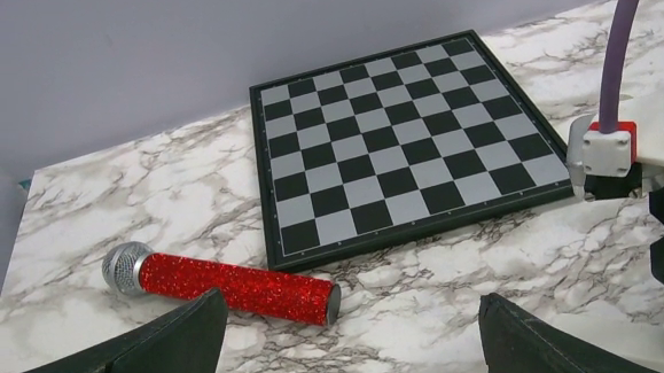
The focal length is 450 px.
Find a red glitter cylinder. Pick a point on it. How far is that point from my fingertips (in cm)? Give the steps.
Where the fingertips would meet: pixel (350, 303), depth ~ 14.9 cm
Red glitter cylinder: pixel (281, 295), depth ~ 37.7 cm
Forward = object depth - fingertip depth = 37.7 - 14.9 = 22.8 cm
Right of the fingertips ~ -6.8 cm
Down from the fingertips ~ 2.2 cm
Total distance = sqrt(forward**2 + right**2 + down**2) = sqrt(22.8**2 + (-6.8)**2 + 2.2**2) = 23.9 cm
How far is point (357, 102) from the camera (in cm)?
54.8
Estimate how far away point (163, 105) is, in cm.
59.5
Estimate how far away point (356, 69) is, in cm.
59.4
